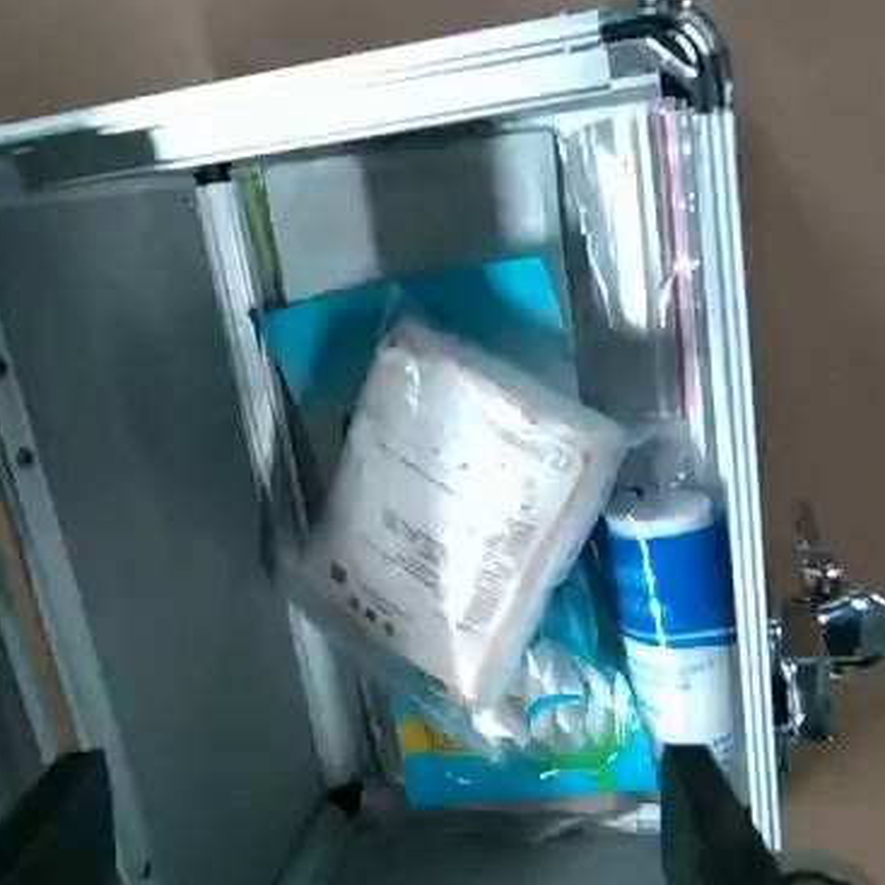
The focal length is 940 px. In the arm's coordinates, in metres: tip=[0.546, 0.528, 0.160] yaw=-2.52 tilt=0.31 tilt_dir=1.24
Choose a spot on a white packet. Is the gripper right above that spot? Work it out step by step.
White packet: at (473, 478)
Going straight down, the gripper lands at: (518, 512)
Gap right in the picture ~ -0.013 m
Gap up in the picture ~ 0.007 m
Picture right, in the arm's axes = (cos(yaw), sin(yaw)) = (cos(-2.52), sin(-2.52)) = (-0.813, -0.582)
Picture up, in the arm's axes = (-sin(yaw), cos(yaw)) = (0.582, -0.813)
Move = gap right * picture right + gap up * picture up = -0.013 * (-0.813, -0.582) + 0.007 * (0.582, -0.813) = (0.015, 0.002) m
New position = tip + move = (0.546, 0.528) + (0.015, 0.002) = (0.561, 0.530) m
Distance to move = sqrt(0.015**2 + 0.002**2) = 0.015 m
Lined up (within 0.02 m)? 0.015 < 0.02, so yes
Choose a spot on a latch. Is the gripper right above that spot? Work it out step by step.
Latch: at (833, 630)
Going straight down, the gripper lands at: (518, 512)
Gap right in the picture ~ 0.075 m
Gap up in the picture ~ 0.003 m
Picture right, in the arm's axes = (cos(yaw), sin(yaw)) = (cos(-2.52), sin(-2.52)) = (-0.813, -0.582)
Picture up, in the arm's axes = (-sin(yaw), cos(yaw)) = (0.582, -0.813)
Move = gap right * picture right + gap up * picture up = 0.075 * (-0.813, -0.582) + 0.003 * (0.582, -0.813) = (-0.059, -0.046) m
New position = tip + move = (0.546, 0.528) + (-0.059, -0.046) = (0.487, 0.482) m
Distance to move = sqrt((-0.059)**2 + (-0.046)**2) = 0.075 m
Lined up (within 0.02 m)? 0.075 >= 0.02, so no
